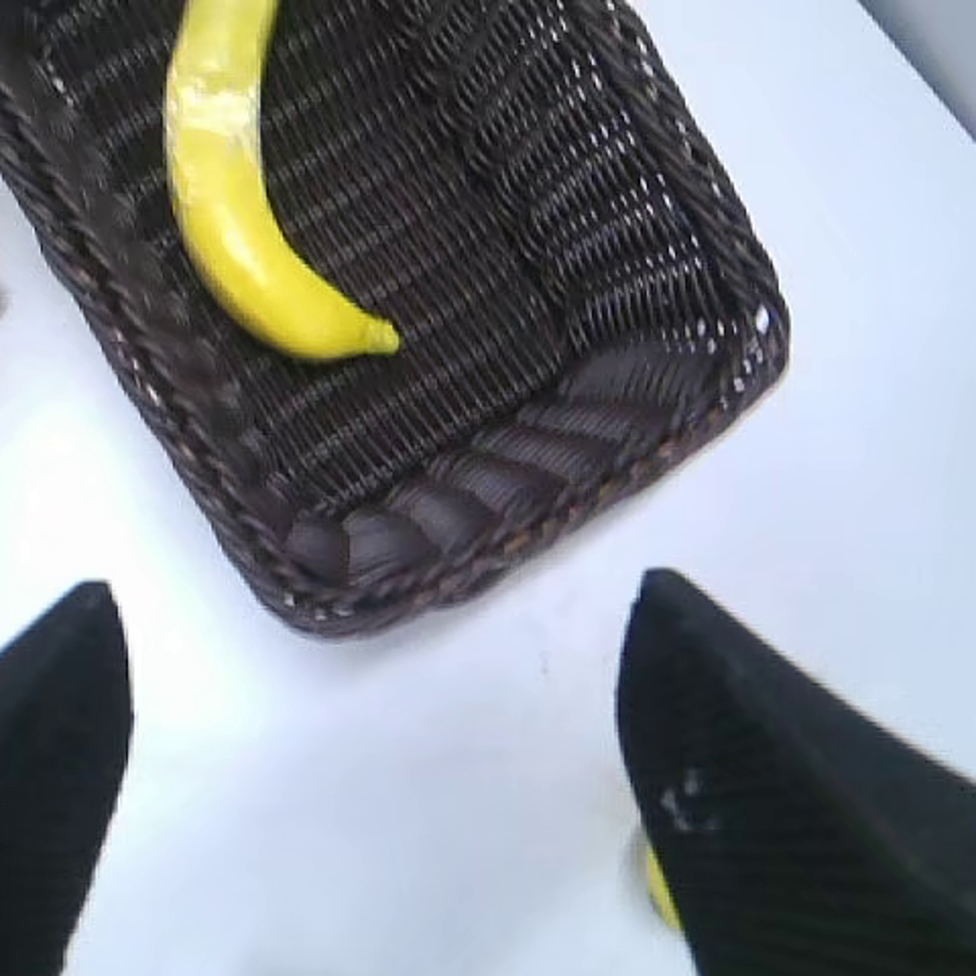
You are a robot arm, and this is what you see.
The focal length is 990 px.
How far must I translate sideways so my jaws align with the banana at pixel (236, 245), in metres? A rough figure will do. 0.05 m left
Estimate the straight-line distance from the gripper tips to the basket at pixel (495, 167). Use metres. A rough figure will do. approx. 0.29 m
